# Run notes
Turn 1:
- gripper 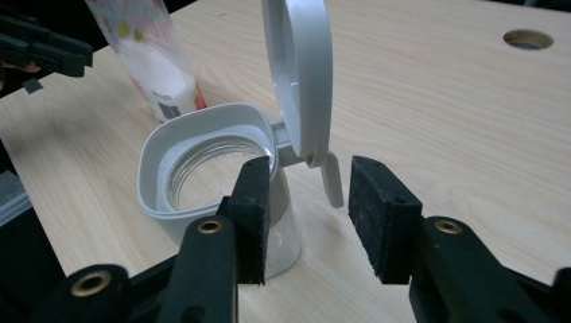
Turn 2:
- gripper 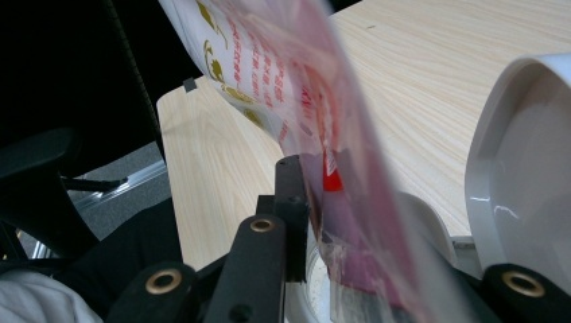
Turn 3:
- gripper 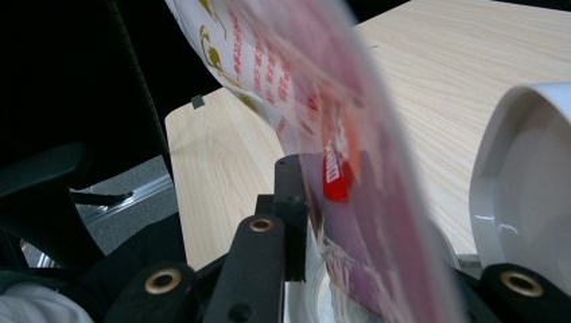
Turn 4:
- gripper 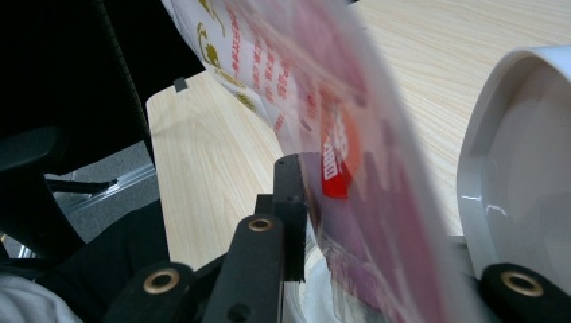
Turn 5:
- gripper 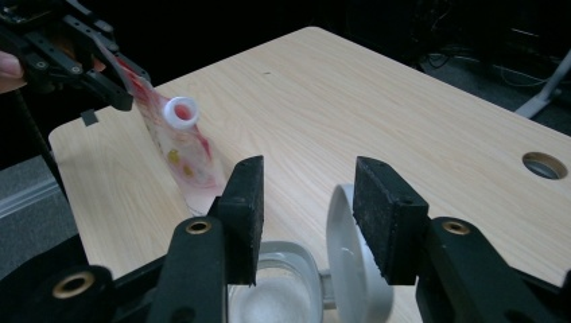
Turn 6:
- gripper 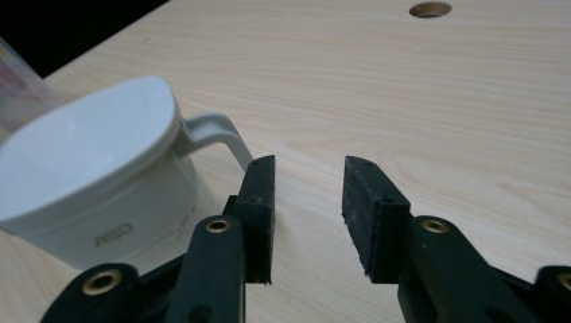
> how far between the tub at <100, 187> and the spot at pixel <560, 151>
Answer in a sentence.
It's about 27.8 cm.
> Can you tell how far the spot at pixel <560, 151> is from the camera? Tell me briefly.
Somewhere near 20.2 cm.
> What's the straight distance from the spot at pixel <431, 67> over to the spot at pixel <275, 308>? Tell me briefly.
Straight line: 26.5 cm.
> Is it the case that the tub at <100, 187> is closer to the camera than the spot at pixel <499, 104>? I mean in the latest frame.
yes
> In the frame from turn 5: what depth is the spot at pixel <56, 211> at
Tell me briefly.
About 110.8 cm.
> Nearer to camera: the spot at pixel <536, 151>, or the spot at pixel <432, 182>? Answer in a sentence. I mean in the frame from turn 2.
The nearer one is the spot at pixel <536, 151>.
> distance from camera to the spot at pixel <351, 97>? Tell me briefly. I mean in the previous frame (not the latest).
Estimated at 50.3 cm.
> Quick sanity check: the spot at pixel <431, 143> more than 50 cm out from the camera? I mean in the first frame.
no
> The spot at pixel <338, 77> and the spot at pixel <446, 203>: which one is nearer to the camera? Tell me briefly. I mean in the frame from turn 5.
Should be the spot at pixel <446, 203>.
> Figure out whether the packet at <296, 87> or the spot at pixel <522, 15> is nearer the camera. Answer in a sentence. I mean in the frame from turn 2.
The packet at <296, 87> is nearer the lens.
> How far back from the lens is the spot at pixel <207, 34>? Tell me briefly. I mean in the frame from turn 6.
47.0 cm from the camera.
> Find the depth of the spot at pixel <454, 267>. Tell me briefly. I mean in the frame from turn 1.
About 5.5 cm.
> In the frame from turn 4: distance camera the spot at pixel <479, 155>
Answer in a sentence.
That's 11.2 cm.
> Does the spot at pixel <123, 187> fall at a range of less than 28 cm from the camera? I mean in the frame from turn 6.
yes
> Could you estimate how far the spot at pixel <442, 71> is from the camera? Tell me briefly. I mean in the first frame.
Somewhere near 33.3 cm.
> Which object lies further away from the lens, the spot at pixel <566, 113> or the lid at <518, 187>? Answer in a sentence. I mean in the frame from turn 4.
It's the lid at <518, 187>.
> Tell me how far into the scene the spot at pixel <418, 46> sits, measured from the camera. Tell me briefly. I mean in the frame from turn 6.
Estimated at 32.2 cm.
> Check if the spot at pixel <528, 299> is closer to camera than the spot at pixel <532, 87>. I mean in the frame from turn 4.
yes
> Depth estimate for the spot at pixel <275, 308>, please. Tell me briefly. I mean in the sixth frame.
Close to 17.5 cm.
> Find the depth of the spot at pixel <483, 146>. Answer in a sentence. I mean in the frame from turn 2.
The camera is 11.3 cm from the spot at pixel <483, 146>.
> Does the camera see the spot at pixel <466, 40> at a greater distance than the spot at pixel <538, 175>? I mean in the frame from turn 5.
yes
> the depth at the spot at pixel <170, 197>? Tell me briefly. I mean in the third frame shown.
Maybe 130.1 cm.
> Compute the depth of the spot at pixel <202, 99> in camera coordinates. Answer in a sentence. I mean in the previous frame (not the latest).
I'd say 52.1 cm.
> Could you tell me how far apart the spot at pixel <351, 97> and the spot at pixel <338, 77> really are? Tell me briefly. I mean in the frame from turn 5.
~6.5 cm
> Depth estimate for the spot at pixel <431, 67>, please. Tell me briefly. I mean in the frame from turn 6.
Somewhere near 29.2 cm.
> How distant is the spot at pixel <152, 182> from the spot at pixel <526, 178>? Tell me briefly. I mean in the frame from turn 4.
Best guess: 137.2 cm.
